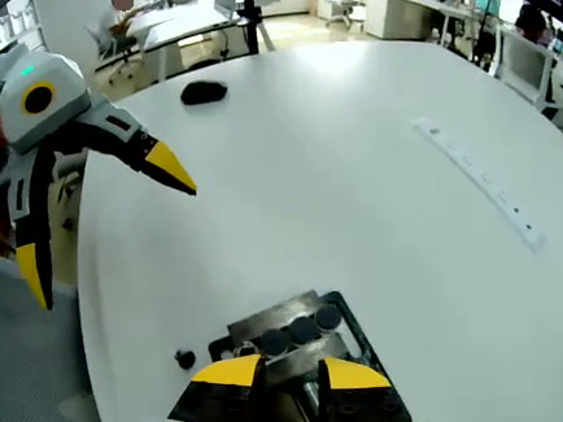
The estimated depth of the spot at pixel 184,252 from the camera is 29.7 cm.
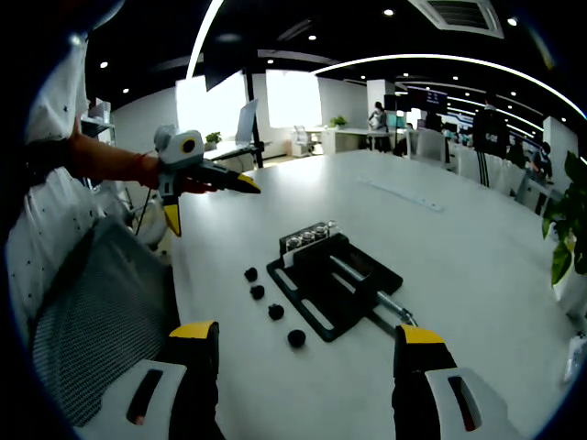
The estimated depth of the spot at pixel 441,220 from the camera is 37.7 cm.
